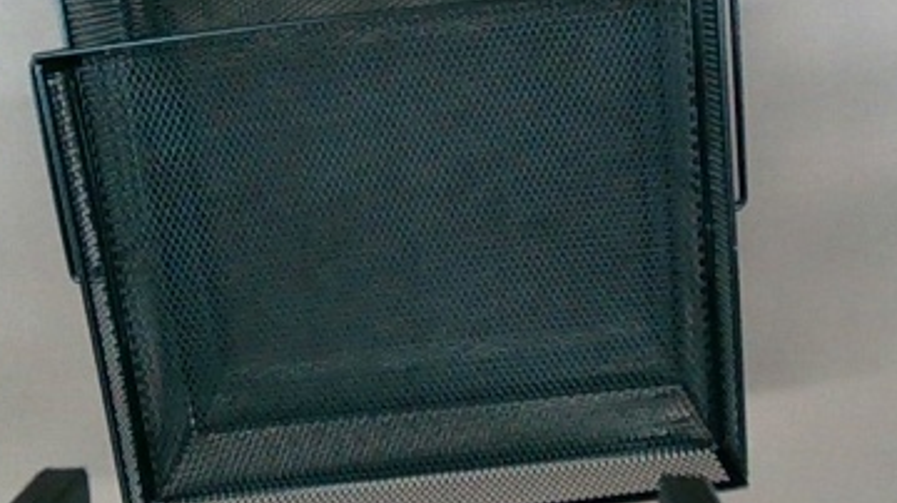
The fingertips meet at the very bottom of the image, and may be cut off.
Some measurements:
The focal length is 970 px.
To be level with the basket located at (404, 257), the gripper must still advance 13.1 in.
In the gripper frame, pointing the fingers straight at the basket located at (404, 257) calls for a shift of 0.3 in left and 1.4 in down.
